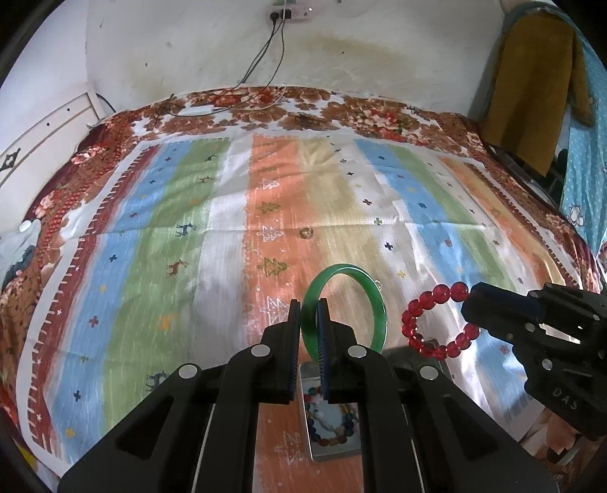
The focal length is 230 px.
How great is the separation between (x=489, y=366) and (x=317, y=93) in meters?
1.038

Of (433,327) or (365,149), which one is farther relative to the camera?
(365,149)

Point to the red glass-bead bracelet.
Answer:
(436, 322)

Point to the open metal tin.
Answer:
(334, 453)

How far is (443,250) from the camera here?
1.256ft

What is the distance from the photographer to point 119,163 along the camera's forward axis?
0.479 metres

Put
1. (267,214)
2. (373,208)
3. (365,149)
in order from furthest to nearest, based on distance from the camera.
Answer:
(365,149) → (373,208) → (267,214)

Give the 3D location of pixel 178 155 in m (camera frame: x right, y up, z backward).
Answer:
(-0.344, 0.253, -0.516)

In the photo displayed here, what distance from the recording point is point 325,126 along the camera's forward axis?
713mm

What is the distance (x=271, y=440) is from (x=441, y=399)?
19.8 centimetres

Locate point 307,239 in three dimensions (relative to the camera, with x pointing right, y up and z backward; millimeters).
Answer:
(0, 17, -363)

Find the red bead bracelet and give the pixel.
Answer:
(416, 337)

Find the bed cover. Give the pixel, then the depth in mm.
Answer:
[228, 228], 361 mm

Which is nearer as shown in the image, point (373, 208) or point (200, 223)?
point (200, 223)

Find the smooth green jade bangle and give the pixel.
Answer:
[374, 300]

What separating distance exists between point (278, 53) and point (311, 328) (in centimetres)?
105.6

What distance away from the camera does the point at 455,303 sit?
0.305 m

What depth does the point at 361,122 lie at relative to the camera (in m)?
0.782

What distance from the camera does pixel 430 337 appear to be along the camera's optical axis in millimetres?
263

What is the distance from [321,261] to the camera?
33.7 centimetres

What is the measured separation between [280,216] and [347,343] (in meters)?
0.328

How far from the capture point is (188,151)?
531 mm
